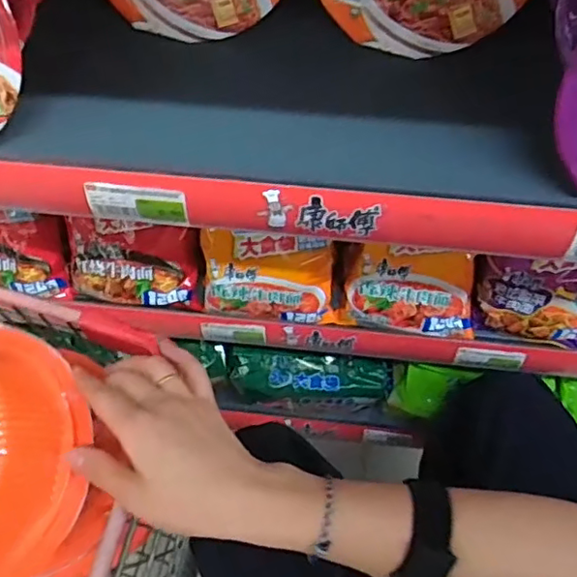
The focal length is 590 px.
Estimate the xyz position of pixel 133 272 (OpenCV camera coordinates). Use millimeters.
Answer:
(-178, -18, 670)

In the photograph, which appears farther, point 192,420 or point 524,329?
point 524,329

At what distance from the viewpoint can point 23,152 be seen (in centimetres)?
54.7

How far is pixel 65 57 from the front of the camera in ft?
1.69

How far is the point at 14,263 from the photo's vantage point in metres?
0.67

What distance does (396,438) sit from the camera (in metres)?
0.95

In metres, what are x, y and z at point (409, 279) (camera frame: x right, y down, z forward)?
(0.131, -0.010, 0.652)

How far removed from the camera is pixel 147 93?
1.728 feet

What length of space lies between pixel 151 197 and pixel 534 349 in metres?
0.47

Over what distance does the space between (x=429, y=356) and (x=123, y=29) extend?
1.604ft

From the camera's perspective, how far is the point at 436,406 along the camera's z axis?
2.744 ft

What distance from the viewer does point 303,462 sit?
0.68 meters

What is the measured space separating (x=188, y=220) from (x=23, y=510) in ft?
0.77

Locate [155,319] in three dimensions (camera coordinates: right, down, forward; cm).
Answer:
(-16.3, 3.9, 71.6)

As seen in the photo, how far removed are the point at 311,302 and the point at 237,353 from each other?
20.7cm

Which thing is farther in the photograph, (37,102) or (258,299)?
(258,299)

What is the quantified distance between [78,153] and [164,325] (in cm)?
24.4

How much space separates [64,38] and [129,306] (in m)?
0.30

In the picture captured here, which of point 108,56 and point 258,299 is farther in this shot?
point 258,299

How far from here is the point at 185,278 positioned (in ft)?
2.24

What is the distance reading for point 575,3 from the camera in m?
0.41

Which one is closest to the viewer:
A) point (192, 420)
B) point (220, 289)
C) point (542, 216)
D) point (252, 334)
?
point (192, 420)

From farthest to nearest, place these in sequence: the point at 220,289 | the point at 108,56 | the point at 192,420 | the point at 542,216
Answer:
the point at 220,289 > the point at 108,56 > the point at 542,216 > the point at 192,420
